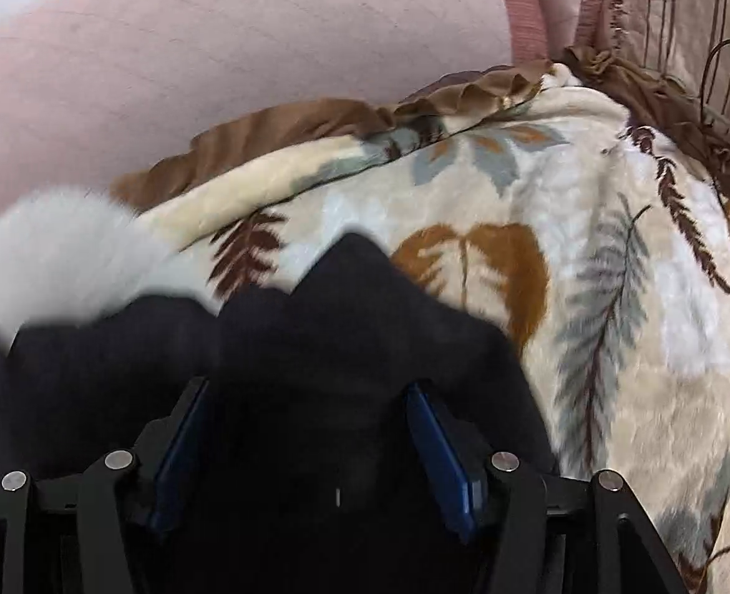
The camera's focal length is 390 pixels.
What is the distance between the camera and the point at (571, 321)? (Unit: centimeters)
19.5 cm

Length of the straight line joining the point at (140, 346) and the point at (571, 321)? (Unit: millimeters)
211 mm

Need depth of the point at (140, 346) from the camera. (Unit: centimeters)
11.9 cm

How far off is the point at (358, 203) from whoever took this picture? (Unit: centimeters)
25.6 cm

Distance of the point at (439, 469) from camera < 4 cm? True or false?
False

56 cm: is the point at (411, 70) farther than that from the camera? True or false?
False

